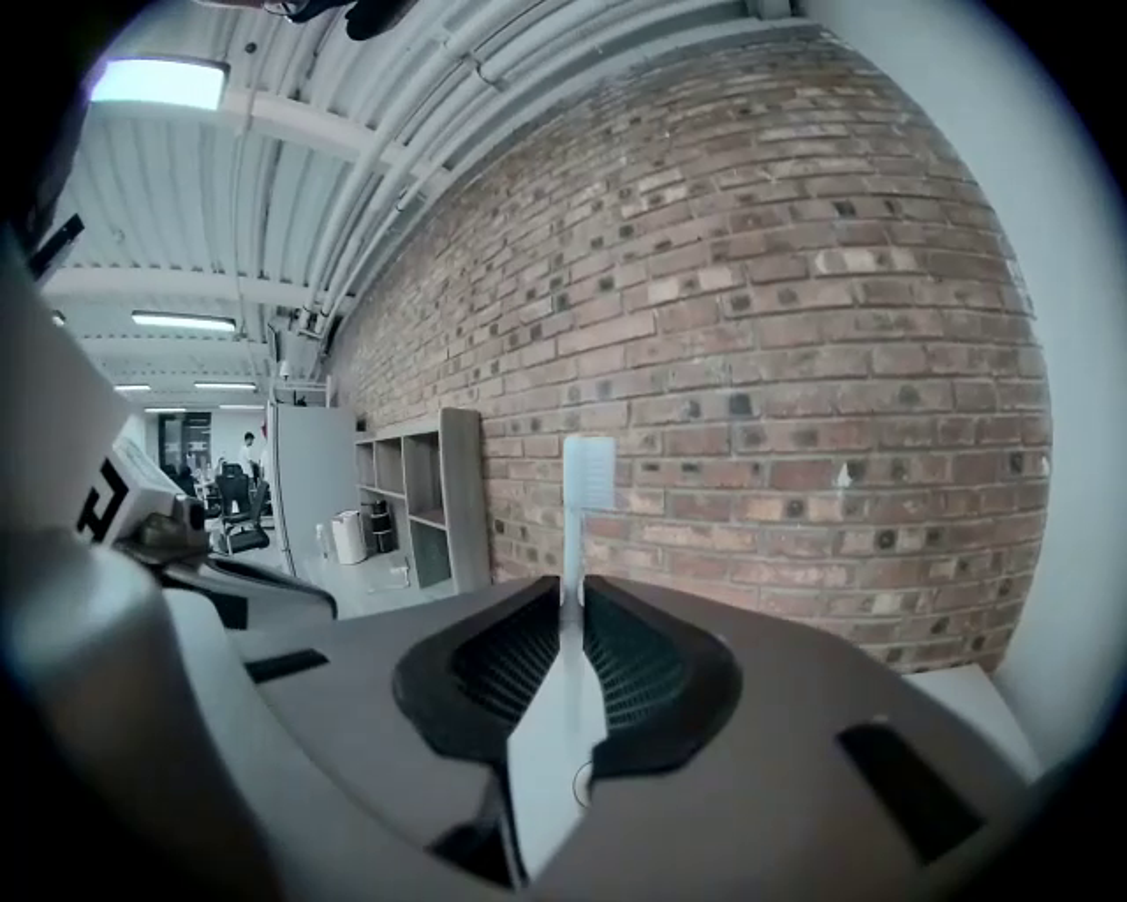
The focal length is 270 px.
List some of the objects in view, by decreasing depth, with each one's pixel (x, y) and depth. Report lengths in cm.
- black cylindrical container: [384, 541]; 108.6 cm
- black cylindrical container: [381, 522]; 107.9 cm
- gray wooden shelf: [428, 469]; 85.0 cm

